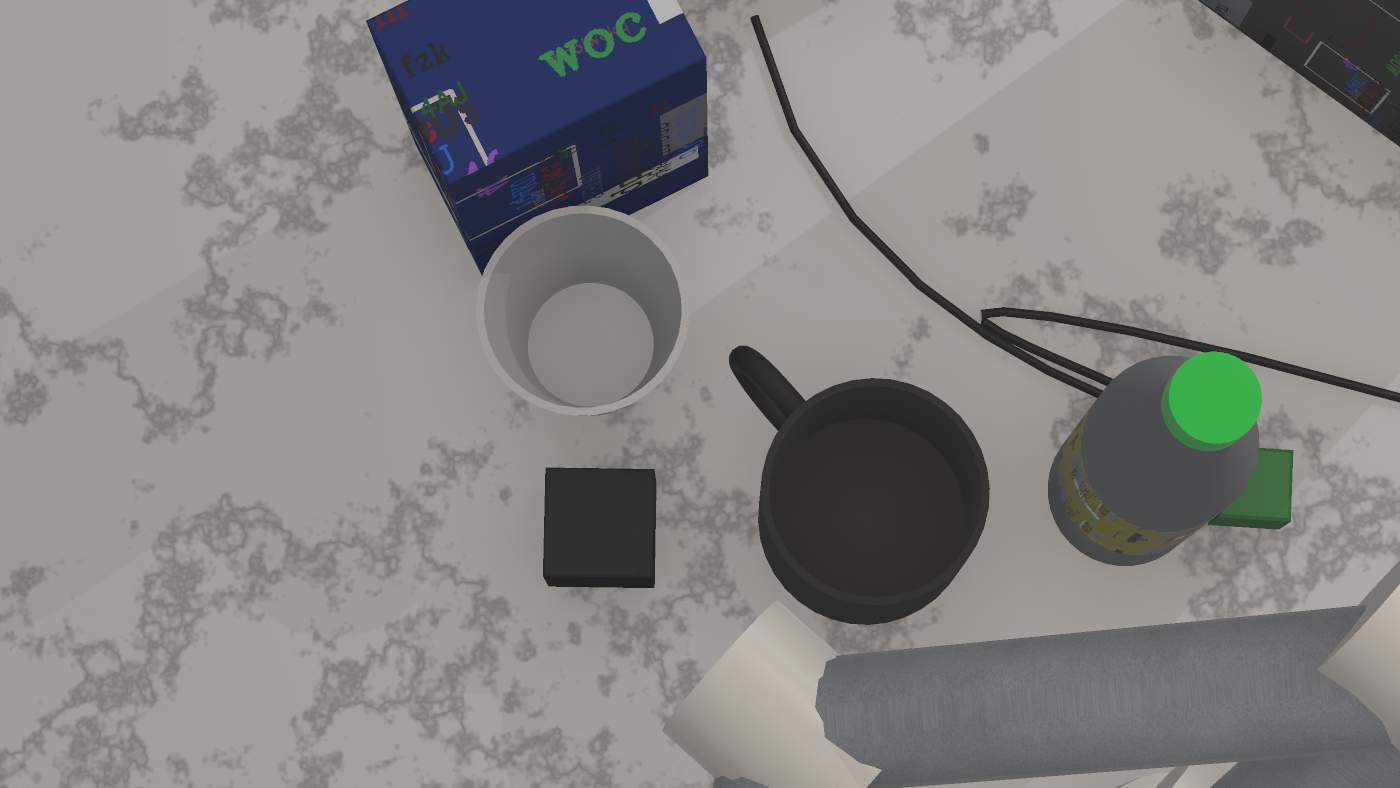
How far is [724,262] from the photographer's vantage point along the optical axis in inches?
49.10

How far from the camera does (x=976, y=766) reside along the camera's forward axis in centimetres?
101.4

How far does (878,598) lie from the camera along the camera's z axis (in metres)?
1.142

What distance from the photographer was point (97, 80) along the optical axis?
126.1cm

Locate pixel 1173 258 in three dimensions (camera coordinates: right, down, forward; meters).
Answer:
(0.189, -0.054, 1.246)

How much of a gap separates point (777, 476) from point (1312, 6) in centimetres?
27.4

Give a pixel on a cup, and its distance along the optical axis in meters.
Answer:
[582,310], 1.240 meters

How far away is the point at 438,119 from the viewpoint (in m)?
1.072

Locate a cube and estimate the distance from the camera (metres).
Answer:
(599, 527), 1.188 metres

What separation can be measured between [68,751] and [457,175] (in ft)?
1.010

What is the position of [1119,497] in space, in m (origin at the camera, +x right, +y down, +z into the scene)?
(0.146, 0.036, 1.089)

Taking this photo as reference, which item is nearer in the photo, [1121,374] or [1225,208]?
[1121,374]

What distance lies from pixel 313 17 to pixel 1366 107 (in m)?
0.424

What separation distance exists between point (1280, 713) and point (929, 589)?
201 millimetres

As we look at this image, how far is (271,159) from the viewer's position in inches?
49.41

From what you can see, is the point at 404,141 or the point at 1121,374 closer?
the point at 1121,374

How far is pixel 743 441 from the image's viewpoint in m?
1.236

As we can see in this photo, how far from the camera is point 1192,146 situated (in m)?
1.254

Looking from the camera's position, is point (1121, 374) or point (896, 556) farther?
point (896, 556)
